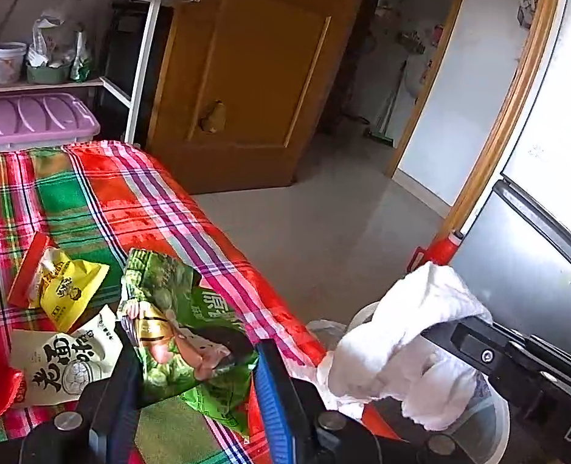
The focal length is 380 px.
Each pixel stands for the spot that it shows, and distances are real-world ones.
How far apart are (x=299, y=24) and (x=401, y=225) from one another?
118.7 centimetres

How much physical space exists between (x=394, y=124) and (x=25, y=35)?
3.479m

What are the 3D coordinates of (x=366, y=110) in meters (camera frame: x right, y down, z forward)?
(0.835, -1.176, 3.481)

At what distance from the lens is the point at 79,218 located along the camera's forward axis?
0.963ft

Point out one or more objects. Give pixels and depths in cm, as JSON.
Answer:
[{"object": "white packet", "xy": [62, 364], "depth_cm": 17.5}, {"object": "yellow packet", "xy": [69, 285], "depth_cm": 20.4}, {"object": "crumpled green snack bag", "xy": [181, 313], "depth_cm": 11.4}, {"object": "tissue wad", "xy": [400, 344], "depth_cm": 13.5}, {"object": "purple-lidded box", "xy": [5, 118], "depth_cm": 78.6}]

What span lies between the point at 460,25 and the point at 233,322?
2701 mm

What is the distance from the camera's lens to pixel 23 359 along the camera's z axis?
0.539 ft

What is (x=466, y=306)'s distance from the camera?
0.467 feet

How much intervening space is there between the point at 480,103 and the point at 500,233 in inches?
74.05

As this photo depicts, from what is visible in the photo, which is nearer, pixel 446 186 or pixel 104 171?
pixel 104 171

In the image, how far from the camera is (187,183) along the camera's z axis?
4.483ft

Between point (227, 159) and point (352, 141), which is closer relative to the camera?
point (227, 159)

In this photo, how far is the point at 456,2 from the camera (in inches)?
78.70

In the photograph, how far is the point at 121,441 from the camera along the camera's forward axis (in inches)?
2.71

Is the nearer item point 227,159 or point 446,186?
point 227,159

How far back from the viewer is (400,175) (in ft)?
8.669

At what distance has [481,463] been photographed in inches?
11.88

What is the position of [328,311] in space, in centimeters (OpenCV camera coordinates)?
(14.4, 25.0, 118.1)
